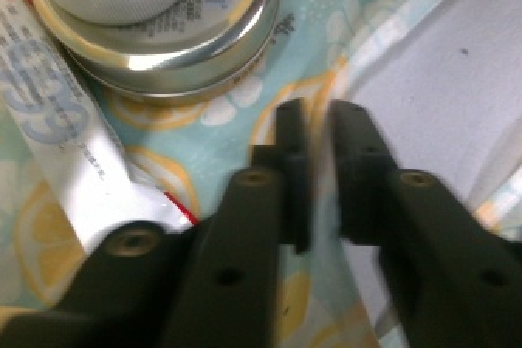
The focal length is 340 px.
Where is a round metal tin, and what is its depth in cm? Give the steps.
Pixel: (172, 59)
Opposite edges: (62, 43), (268, 39)
Apparent size = √((268 - 62)² + (43 - 39)²) = 206 px
Actual size ≈ 5.7 cm
Distance = focal length · actual size / apparent size = 340 · 5.7 / 206 = 9.4 cm
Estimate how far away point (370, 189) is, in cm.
7.8
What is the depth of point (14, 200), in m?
0.097
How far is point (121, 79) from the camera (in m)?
0.096
